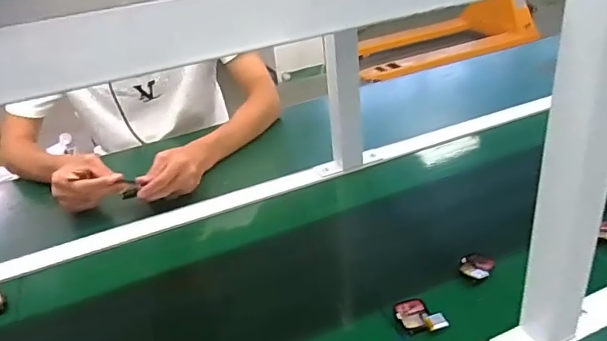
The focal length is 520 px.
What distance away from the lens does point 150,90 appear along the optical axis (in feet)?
3.39

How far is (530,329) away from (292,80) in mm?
2401

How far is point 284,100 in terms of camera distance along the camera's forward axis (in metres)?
2.85

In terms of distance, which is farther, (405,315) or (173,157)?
(173,157)

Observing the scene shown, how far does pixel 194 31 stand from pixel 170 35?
0.01 meters

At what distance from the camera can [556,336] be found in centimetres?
52.0

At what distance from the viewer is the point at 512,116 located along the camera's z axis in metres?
0.80

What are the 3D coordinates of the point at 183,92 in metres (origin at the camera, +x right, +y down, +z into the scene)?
(-0.239, -0.156, 1.034)

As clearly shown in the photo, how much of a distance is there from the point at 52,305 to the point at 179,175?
25.2 cm

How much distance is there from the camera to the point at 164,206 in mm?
866

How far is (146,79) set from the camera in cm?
101.1

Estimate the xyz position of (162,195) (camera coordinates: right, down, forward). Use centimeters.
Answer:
(-22.2, 4.0, 81.5)

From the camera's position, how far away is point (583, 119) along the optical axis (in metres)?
0.41

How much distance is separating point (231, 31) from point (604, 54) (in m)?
0.28

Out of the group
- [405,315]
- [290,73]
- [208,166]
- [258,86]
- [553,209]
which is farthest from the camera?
[290,73]

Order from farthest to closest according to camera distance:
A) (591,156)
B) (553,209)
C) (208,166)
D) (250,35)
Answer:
(208,166) > (553,209) > (591,156) > (250,35)

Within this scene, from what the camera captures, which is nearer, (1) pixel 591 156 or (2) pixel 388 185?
(1) pixel 591 156

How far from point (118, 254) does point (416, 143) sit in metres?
0.51

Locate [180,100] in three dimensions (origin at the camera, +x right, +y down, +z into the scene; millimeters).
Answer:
(-247, -140, 1039)

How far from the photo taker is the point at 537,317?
20.67 inches

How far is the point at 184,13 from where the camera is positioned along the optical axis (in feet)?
0.98

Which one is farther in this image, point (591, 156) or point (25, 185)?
point (25, 185)
